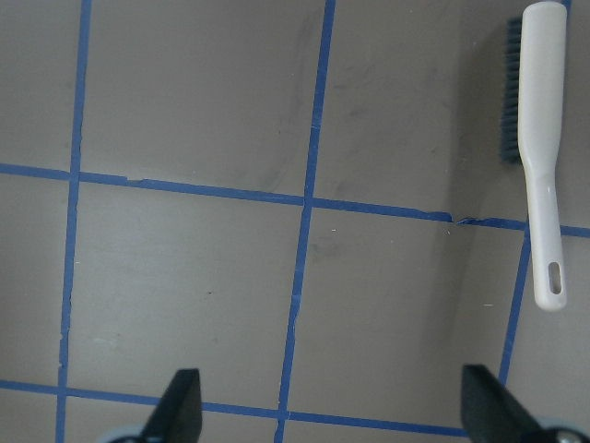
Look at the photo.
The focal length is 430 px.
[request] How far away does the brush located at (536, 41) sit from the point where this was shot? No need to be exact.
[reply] About 38 cm.
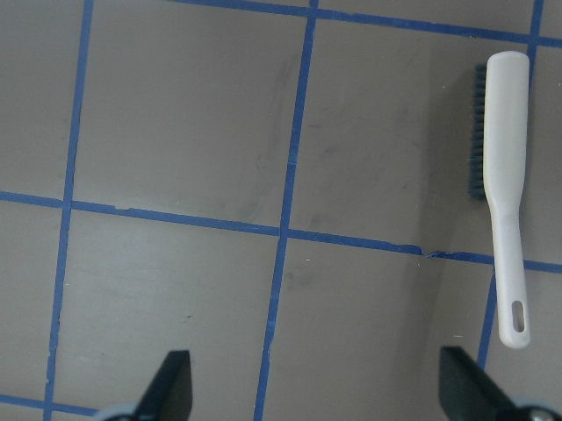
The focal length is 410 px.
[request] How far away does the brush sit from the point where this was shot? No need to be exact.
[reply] About 39 cm.
